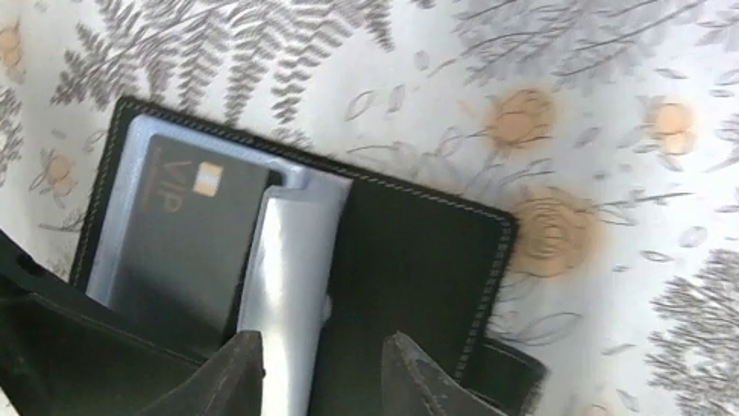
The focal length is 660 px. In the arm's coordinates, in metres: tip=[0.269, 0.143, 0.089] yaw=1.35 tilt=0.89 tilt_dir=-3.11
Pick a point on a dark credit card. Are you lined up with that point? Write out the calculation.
Dark credit card: pixel (191, 230)
Where the gripper would land if it went straight down: (392, 317)
Gap right in the image: about -0.079 m
Gap up in the image: about 0.032 m
Image right, in the arm's axes = (cos(yaw), sin(yaw)) = (cos(1.35), sin(1.35)) = (0.219, 0.976)
Image up, in the arm's axes = (-sin(yaw), cos(yaw)) = (-0.976, 0.219)
Move = gap right * image right + gap up * image up = -0.079 * (0.219, 0.976) + 0.032 * (-0.976, 0.219) = (-0.049, -0.070) m
Goal = tip + move = (0.269, 0.143) + (-0.049, -0.070) = (0.220, 0.073) m
Distance to move = sqrt((-0.049)^2 + (-0.070)^2) = 0.085 m
Lined up (within 0.02 m)? 0.085 >= 0.02, so no
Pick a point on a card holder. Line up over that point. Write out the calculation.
Card holder: pixel (424, 242)
Where the gripper would land if it went straight down: (392, 317)
Gap right in the image: about 0.011 m
Gap up in the image: about 0.025 m
Image right, in the arm's axes = (cos(yaw), sin(yaw)) = (cos(1.35), sin(1.35)) = (0.219, 0.976)
Image up, in the arm's axes = (-sin(yaw), cos(yaw)) = (-0.976, 0.219)
Move = gap right * image right + gap up * image up = 0.011 * (0.219, 0.976) + 0.025 * (-0.976, 0.219) = (-0.022, 0.016) m
Goal = tip + move = (0.269, 0.143) + (-0.022, 0.016) = (0.247, 0.159) m
Distance to move = sqrt((-0.022)^2 + 0.016^2) = 0.027 m
Lined up before moving (within 0.02 m)? 0.027 >= 0.02, so no
